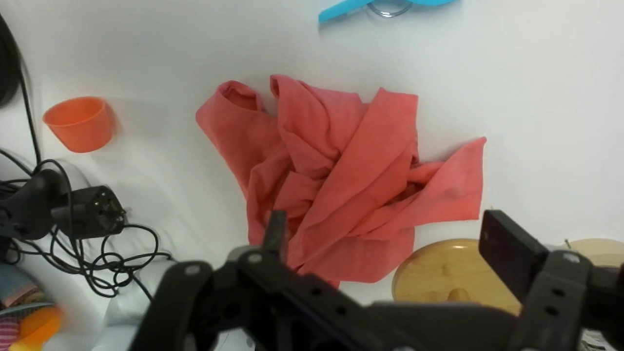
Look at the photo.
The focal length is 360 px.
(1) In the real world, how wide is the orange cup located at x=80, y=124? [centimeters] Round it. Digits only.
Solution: 6
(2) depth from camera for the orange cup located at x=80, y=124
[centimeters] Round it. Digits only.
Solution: 36
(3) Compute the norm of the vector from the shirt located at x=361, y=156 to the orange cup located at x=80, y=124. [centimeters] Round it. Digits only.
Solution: 29
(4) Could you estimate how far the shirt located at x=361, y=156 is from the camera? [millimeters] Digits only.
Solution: 327
